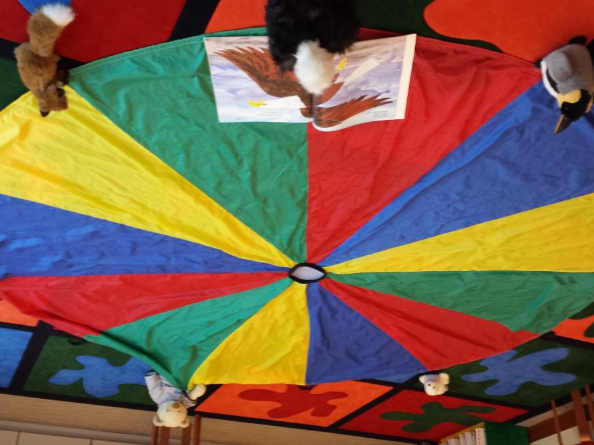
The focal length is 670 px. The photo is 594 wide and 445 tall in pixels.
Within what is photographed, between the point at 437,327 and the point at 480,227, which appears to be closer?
the point at 480,227

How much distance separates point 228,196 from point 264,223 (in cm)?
19

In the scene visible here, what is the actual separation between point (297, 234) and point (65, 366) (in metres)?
1.79

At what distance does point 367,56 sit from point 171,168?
71 centimetres

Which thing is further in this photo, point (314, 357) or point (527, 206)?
point (314, 357)

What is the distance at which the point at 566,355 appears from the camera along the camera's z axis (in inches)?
133

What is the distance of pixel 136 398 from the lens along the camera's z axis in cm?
386

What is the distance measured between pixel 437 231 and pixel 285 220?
53 centimetres

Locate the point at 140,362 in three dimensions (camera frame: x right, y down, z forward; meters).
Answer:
(-0.79, 0.72, 3.40)

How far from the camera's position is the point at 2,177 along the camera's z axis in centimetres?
205

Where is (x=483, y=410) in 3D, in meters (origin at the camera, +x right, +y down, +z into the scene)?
(1.16, 1.17, 4.12)

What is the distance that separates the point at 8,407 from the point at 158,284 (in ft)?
6.35

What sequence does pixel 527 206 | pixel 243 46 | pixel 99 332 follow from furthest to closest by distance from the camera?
pixel 99 332, pixel 527 206, pixel 243 46

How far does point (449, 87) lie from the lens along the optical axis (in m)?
1.81

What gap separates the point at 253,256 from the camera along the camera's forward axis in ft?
7.93

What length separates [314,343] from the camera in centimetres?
294

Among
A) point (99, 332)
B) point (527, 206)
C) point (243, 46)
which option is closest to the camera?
point (243, 46)

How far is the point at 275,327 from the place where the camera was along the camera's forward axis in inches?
112

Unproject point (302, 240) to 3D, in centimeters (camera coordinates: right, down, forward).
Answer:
(2, 7, 237)

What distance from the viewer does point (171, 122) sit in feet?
6.32

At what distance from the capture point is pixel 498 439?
4.24 meters

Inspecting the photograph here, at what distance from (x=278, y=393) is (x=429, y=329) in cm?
125
